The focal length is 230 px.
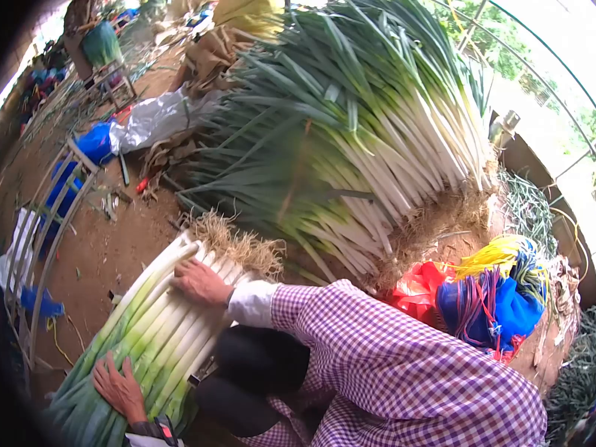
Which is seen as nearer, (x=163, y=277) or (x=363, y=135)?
(x=163, y=277)

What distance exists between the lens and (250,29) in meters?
0.922

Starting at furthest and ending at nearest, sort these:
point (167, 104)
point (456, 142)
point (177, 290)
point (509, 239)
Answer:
1. point (167, 104)
2. point (509, 239)
3. point (456, 142)
4. point (177, 290)

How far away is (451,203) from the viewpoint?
558 mm

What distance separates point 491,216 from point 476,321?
780mm

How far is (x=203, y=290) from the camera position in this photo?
427 millimetres

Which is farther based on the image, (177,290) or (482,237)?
(482,237)

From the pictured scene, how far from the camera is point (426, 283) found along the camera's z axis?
33.11 inches

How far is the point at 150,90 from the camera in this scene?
1318 mm

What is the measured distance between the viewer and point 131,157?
1.112m

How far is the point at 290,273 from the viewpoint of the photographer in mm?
878

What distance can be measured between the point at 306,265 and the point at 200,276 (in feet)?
1.609

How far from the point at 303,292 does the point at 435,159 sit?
1.814ft

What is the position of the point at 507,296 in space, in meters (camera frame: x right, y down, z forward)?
(0.782, 0.294, 0.560)

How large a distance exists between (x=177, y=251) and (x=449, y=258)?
115.4 centimetres

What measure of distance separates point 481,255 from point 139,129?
2092 millimetres

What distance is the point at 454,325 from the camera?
68.5cm

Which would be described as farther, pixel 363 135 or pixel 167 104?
pixel 167 104

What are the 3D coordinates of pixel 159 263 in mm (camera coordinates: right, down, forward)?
(-356, 104, 505)

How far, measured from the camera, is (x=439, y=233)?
0.970 meters

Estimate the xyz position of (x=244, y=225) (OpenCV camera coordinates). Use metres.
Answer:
(-0.231, 0.009, 0.972)

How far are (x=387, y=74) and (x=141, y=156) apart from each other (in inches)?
51.58

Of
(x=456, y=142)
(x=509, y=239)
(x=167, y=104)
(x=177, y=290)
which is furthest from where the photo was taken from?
(x=167, y=104)
